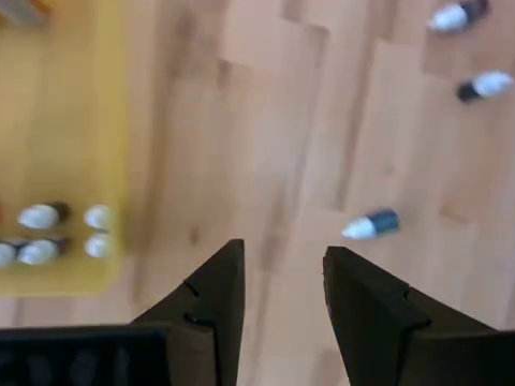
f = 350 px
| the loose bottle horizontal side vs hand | Right |
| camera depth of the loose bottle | 299 mm |
